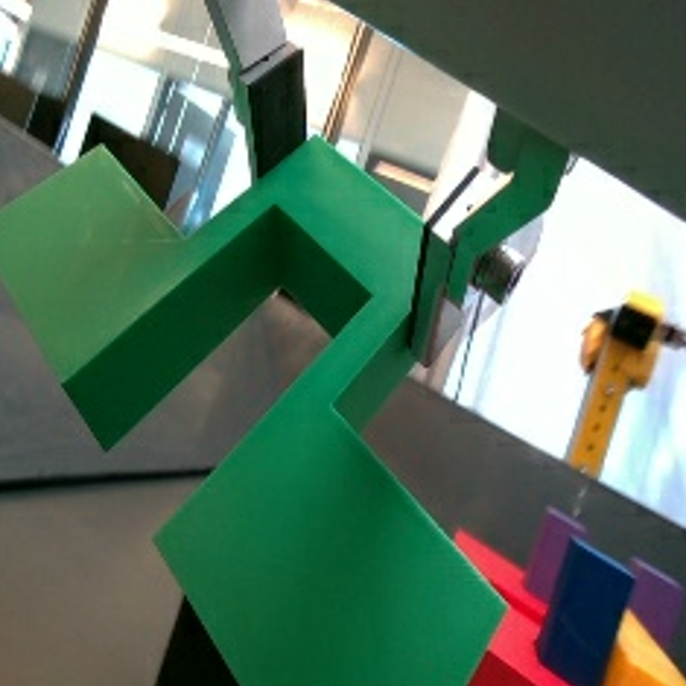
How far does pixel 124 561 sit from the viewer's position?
0.818 ft

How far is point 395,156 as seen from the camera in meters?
2.981

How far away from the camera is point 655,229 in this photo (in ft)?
2.184

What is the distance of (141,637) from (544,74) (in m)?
0.229

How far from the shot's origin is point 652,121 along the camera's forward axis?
0.087 m

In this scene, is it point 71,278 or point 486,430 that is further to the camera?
point 486,430

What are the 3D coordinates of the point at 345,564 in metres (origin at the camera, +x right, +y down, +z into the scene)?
(0.001, 0.048, 0.129)

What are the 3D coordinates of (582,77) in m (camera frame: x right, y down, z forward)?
(0.047, -0.039, 0.091)

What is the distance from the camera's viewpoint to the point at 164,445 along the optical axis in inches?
14.79

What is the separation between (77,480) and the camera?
0.956 ft

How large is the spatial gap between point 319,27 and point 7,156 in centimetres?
312.5

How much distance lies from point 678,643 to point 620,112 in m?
0.532

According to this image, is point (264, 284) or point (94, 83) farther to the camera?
point (94, 83)

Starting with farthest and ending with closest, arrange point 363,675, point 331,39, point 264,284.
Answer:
point 331,39, point 264,284, point 363,675

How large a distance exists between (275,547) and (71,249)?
0.430ft

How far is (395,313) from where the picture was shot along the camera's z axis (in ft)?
0.566

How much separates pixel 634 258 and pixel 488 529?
38.0cm

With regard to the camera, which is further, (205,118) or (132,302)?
(205,118)

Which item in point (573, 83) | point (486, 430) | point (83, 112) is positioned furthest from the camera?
point (83, 112)

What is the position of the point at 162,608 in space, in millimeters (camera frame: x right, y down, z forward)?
(-95, 105, 232)

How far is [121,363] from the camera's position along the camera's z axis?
172 millimetres

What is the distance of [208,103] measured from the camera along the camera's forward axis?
3.315 m

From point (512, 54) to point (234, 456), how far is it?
0.369ft
